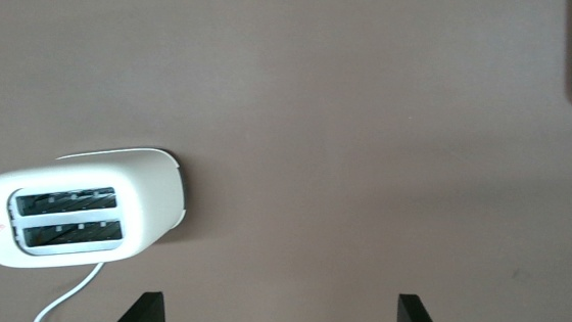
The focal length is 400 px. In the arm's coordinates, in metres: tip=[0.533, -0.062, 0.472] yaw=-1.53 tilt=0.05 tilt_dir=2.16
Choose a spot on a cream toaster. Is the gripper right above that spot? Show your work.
Cream toaster: pixel (78, 211)
Going straight down, the gripper lands at: (311, 173)
Gap right in the picture ~ -0.298 m
Gap up in the picture ~ -0.028 m
Picture right, in the arm's axes = (cos(yaw), sin(yaw)) = (cos(-1.53), sin(-1.53)) = (0.041, -0.999)
Picture up, in the arm's axes = (-sin(yaw), cos(yaw)) = (0.999, 0.041)
Move = gap right * picture right + gap up * picture up = -0.298 * (0.041, -0.999) + (-0.028) * (0.999, 0.041) = (-0.040, 0.297) m
Goal = tip + move = (0.533, -0.062) + (-0.040, 0.297) = (0.493, 0.235) m
Distance to move = sqrt((-0.040)**2 + 0.297**2) = 0.300 m
Lined up (within 0.02 m)? 0.300 >= 0.02, so no
